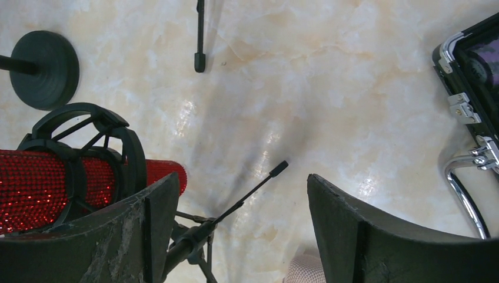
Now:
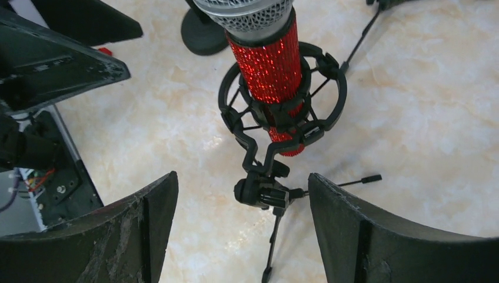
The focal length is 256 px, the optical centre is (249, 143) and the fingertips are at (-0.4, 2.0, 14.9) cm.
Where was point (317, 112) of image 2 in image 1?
[197, 121]
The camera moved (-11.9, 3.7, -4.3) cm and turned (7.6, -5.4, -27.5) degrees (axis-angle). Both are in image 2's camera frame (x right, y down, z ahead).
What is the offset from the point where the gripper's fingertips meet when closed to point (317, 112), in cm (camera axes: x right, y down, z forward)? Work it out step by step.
In image 1: (197, 121)
Lens distortion: small
Corrected for the turn = (197, 121) rotated by (-7.6, 5.4, 27.5) degrees = (229, 138)
Shift in x = 229 - 317 = -88 px
Pixels from centre = 229 - 249 = -20 px
Depth = (focal length * move right - pixels from centre * move ahead) / shift = (256 * (-11.9) - (-20) * (-4.3)) / (-88) = (-3046.4 - 86) / (-88) = -3132.4 / (-88) = 35.6 cm
Right of the camera = (x - centre x) * depth / focal length = (317 - 249) * 35.6 / 256 = 9.5 cm
Down from the camera = (y - centre y) * depth / focal length = (112 - 143) * 35.6 / 256 = -4.3 cm
Offset = (right, down, depth) - fingertips = (9.5, -4.3, 35.6) - (-0.4, 2.0, 14.9) = (9.9, -6.3, 20.7) cm
Would the fingertips close on that exact spot? no
